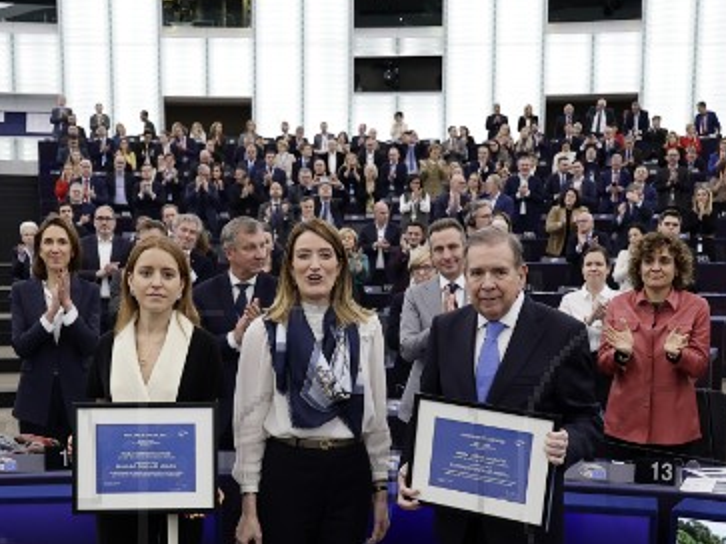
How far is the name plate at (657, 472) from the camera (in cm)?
349.0
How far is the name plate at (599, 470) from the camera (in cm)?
356.8
